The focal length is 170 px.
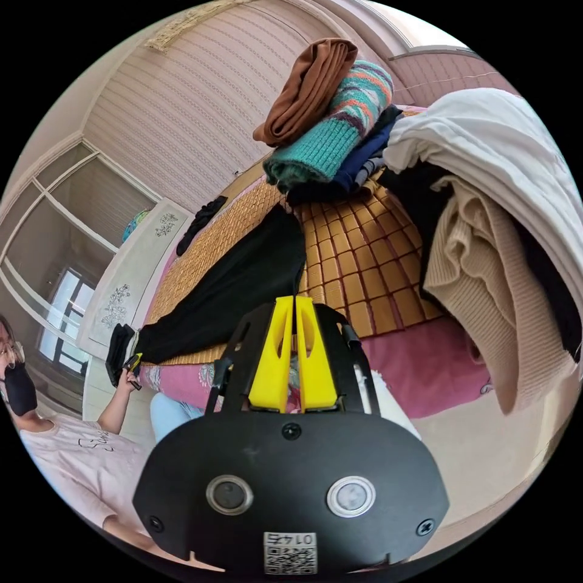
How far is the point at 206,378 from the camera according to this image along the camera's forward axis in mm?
305

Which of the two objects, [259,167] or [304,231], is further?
[259,167]

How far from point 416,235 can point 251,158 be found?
1905 millimetres

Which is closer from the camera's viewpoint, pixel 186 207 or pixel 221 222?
pixel 221 222

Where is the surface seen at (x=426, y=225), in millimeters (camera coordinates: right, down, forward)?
(119, -64, 116)

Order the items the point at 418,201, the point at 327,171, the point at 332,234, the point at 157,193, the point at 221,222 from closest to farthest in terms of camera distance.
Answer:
the point at 418,201
the point at 327,171
the point at 332,234
the point at 221,222
the point at 157,193

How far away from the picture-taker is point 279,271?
11.56 inches

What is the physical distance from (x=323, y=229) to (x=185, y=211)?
2.23 metres

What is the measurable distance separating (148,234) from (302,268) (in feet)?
6.34

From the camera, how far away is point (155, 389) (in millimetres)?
544

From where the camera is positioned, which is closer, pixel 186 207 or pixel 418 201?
pixel 418 201

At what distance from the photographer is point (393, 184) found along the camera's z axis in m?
0.16

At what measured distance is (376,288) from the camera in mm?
185

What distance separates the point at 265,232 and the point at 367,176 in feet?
0.83

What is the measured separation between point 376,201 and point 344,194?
2.27 inches

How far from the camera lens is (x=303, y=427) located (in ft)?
0.15

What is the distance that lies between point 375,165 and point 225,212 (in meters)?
0.92

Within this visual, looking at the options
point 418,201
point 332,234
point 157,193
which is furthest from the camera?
point 157,193

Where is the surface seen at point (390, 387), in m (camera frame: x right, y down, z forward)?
(0.094, 0.086, 0.136)

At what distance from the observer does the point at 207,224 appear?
1.09 meters

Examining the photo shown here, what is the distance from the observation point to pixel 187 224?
1.72m

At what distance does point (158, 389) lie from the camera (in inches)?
20.14

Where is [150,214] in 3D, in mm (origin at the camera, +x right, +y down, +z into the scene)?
(-1591, -933, 1364)
